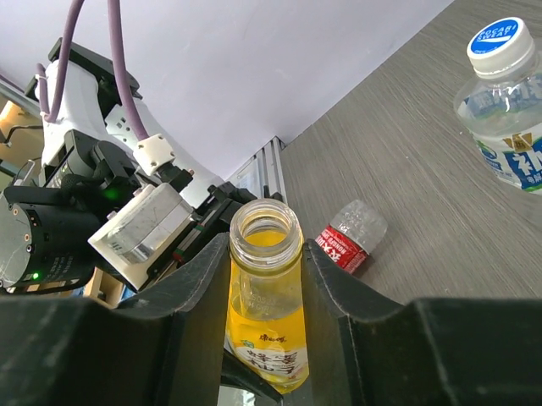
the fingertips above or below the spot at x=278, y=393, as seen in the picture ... above
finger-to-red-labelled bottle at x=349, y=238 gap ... 266 millimeters
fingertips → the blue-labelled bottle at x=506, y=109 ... 175 millimeters
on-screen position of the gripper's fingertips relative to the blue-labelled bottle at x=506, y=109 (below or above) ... below
